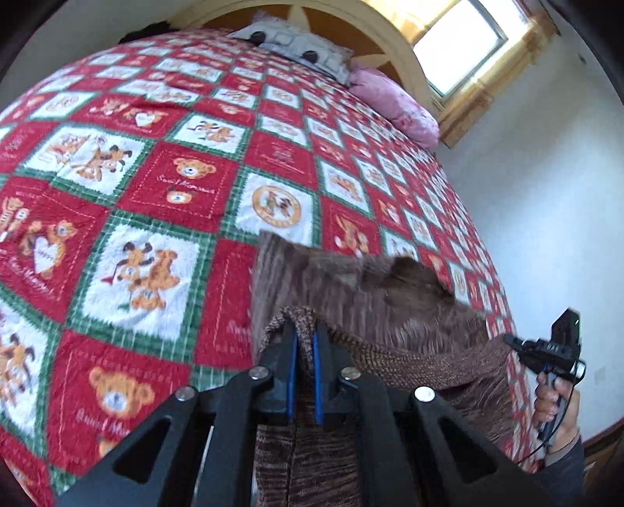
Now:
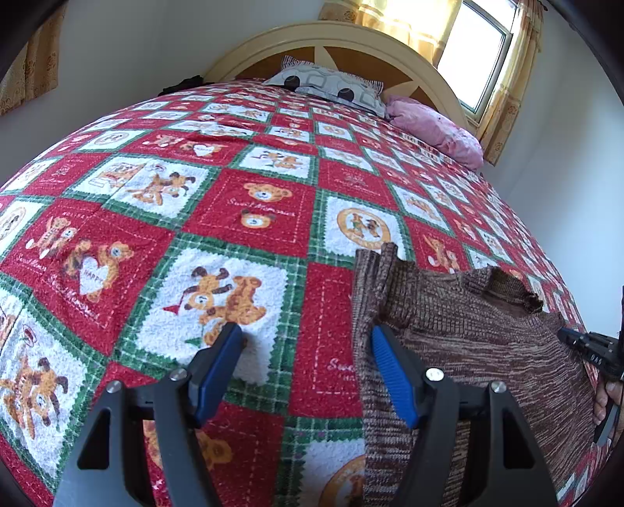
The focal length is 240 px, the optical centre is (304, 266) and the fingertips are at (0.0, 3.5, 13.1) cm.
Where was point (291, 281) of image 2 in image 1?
[202, 255]
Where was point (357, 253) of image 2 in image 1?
[261, 234]
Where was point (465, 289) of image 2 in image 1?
[365, 275]
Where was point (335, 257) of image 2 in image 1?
[243, 234]
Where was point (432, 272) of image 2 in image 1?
[335, 254]
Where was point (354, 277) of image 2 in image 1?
[256, 253]
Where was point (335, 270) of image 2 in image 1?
[240, 245]
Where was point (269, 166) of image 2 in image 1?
[201, 139]
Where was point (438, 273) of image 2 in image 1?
[341, 256]
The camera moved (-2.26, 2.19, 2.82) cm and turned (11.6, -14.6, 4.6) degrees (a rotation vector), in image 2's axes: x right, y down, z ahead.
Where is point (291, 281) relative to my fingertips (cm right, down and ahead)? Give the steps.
In image 1: (202, 255)
Lens distortion: small
Without the rotation = (202, 255) rotated by (-11.6, 14.6, -4.6) degrees = (269, 309)
Shift in y = 309 − 281 = 28 px
Pixels from centre = 309 − 266 = 43 px
Depth = (focal length × move down − pixels from centre × move ahead) / shift = (240 × 2.19 − 43 × 2.82) / 28 = (525.6 − 121.26) / 28 = 404.34 / 28 = 14.4 cm
Right of the camera = (x − centre x) × depth / focal length = (291 − 304) × 14.4 / 240 = -0.8 cm
Down from the camera = (y − centre y) × depth / focal length = (281 − 266) × 14.4 / 240 = 0.9 cm
From the fingertips = (right, down, depth) − fingertips = (-0.8, 0.9, 14.4) − (0.0, 3.5, 13.1) = (-0.8, -2.6, 1.3) cm
Between the fingers? no
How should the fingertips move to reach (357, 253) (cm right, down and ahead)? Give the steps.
In image 1: (261, 234)
Lens distortion: small
Without the rotation = (261, 234) rotated by (-11.6, 14.6, -4.6) degrees = (322, 284)
Shift in x = 322 − 357 = -35 px
Pixels from centre = 322 − 304 = 18 px
Depth = (focal length × move right − pixels from centre × move ahead) / shift = (240 × (-2.26) − 18 × 2.82) / (-35) = (-542.4 − 50.76) / (-35) = -593.16 / (-35) = 16.9 cm
Right of the camera = (x − centre x) × depth / focal length = (357 − 304) × 16.9 / 240 = 3.7 cm
Down from the camera = (y − centre y) × depth / focal length = (253 − 266) × 16.9 / 240 = -0.9 cm
From the fingertips = (right, down, depth) − fingertips = (3.7, -0.9, 16.9) − (0.0, 3.5, 13.1) = (3.7, -4.4, 3.8) cm
Between the fingers? no
